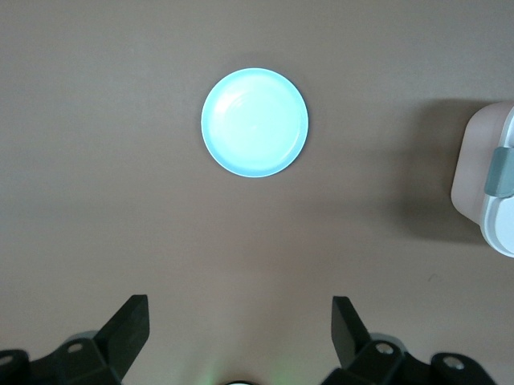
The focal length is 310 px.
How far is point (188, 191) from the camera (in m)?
0.591
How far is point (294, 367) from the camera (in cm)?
67.5
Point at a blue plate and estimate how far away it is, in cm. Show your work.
Location: (254, 114)
Opposite edges: (254, 68), (254, 176)
Span in pixels = 176 - 68 = 108 px
Physical span: about 18.4 cm
Distance from the camera = focal length * physical span / span in pixels = 310 * 18.4 / 108 = 52.8 cm
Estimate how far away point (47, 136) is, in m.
0.579
